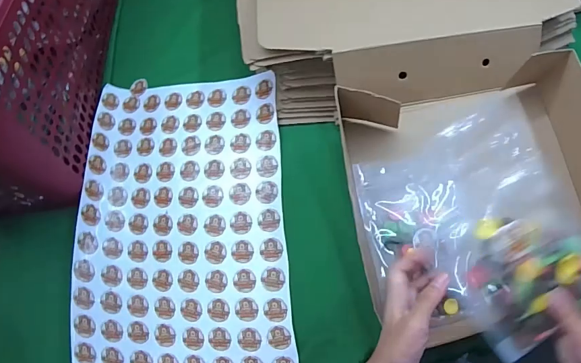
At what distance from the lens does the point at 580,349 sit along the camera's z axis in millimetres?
284

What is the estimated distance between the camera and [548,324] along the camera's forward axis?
0.993ft

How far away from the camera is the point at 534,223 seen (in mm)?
318

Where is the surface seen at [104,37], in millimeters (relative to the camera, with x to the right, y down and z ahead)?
(-341, -225, 648)

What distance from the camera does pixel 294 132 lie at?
1.867 feet

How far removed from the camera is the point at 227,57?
2.123 feet

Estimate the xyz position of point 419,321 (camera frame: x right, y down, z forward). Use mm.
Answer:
(93, 113, 302)

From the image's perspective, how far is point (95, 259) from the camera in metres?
0.532

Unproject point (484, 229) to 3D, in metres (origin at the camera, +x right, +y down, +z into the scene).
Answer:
(0.167, 0.048, 0.336)

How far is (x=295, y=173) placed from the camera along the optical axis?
0.558m

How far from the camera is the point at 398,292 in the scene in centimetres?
34.4

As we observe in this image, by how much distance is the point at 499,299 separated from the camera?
1.071ft
